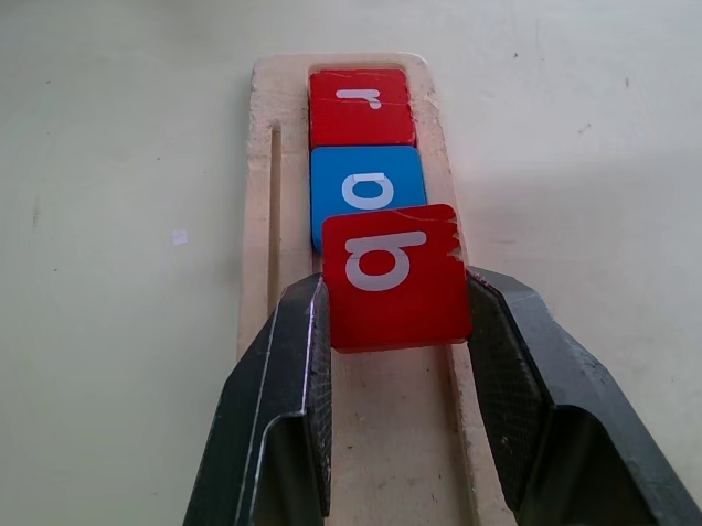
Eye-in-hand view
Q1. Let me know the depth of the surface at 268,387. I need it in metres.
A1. Roughly 0.063 m.

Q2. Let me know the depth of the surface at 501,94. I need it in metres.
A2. Roughly 0.157 m.

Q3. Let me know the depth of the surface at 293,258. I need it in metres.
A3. Roughly 0.120 m.

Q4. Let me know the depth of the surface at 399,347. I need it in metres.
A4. Roughly 0.092 m.

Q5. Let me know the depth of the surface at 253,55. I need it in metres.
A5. Roughly 0.162 m.

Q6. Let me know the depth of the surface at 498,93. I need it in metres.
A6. Roughly 0.157 m.

